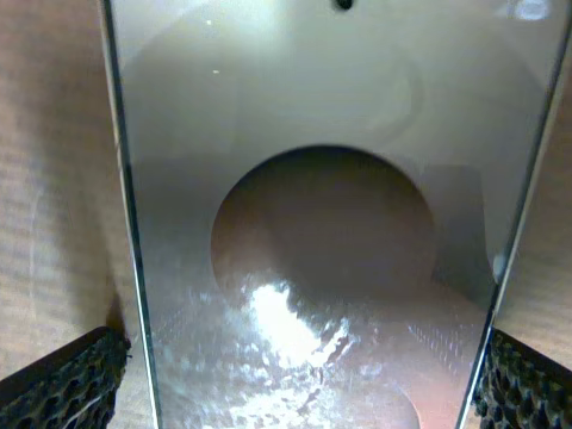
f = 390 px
- What's the camera's distance to point x=217, y=85? I need it in centimetres. Digits only.
= 7.1
- camera to point x=141, y=138 distance pls
I need it in centimetres. Digits only.
= 7.6
- I'd like the distance from the camera to point x=149, y=340. I need it in centimetres. Digits only.
= 9.4
- the depth at point x=128, y=154? I need it in centimetres. Digits only.
= 7.8
- What's the distance from my viewpoint to point x=242, y=311? I need it in centimetres. Digits only.
= 8.8
- Next, the distance between point x=173, y=149 and point x=217, y=85. I need it in centimetres. Digits only.
= 1.5
- How far off is point x=173, y=149 from whoever took this picture? I need it in centimetres. Digits only.
= 7.6
